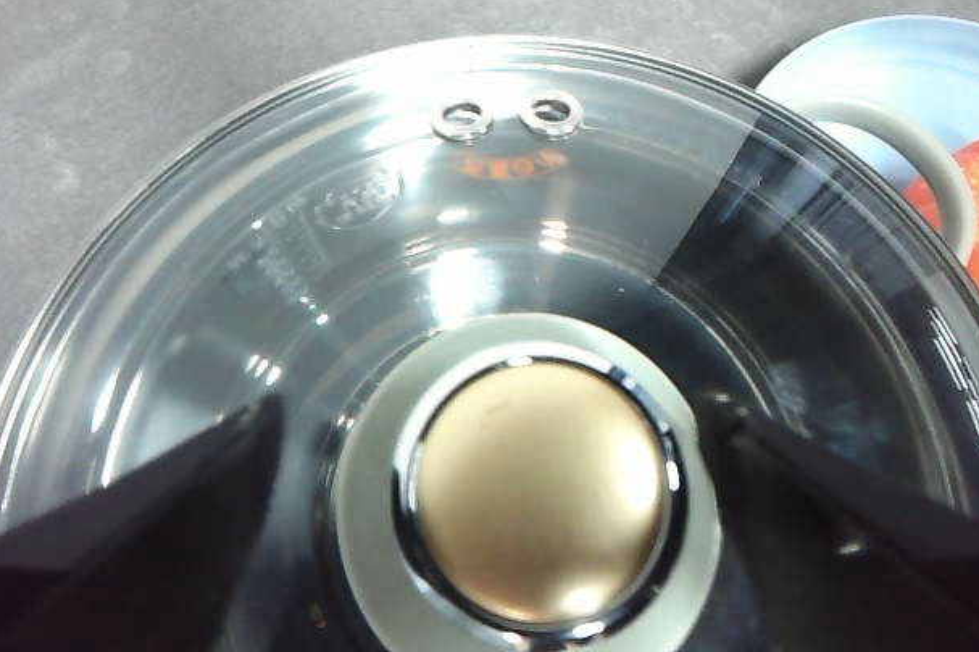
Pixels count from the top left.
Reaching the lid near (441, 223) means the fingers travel 16 millimetres to the left, 8 millimetres up and 90 millimetres forward.
